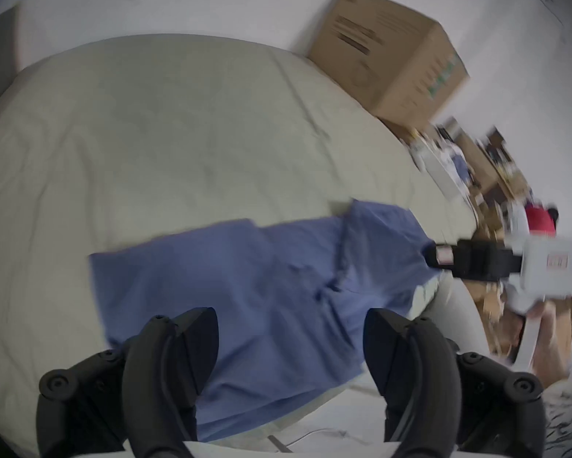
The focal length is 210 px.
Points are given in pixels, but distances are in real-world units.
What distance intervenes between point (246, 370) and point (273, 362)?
0.03 metres

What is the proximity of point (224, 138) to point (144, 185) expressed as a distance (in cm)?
14.8

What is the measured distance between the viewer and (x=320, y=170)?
13.73 inches

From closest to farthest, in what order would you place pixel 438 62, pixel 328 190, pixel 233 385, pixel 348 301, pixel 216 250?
pixel 233 385
pixel 216 250
pixel 348 301
pixel 328 190
pixel 438 62

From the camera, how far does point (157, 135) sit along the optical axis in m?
0.25

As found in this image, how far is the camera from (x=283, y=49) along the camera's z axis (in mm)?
822

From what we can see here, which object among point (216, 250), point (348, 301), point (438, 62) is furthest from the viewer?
point (438, 62)

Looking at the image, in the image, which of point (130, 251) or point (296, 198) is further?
point (296, 198)

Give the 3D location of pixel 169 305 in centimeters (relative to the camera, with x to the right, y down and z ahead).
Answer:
(-10.5, 7.0, 16.2)

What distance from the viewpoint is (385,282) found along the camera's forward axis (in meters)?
0.26

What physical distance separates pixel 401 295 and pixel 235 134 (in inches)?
14.35

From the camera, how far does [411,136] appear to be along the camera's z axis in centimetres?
82.8

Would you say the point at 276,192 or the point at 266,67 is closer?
the point at 276,192

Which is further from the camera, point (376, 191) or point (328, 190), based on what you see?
point (376, 191)

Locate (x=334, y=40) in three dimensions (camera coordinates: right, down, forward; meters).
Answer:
(0.231, -0.920, 0.720)

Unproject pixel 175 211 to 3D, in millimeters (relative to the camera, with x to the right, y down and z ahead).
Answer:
(-123, -19, 211)

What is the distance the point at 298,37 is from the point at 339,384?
4.323 ft

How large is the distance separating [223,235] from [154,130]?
0.673 ft

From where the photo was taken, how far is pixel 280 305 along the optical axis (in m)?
0.20

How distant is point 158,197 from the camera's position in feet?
0.69

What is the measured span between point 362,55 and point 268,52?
41.1cm

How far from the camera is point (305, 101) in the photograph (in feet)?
1.60

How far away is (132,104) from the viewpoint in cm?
25.6
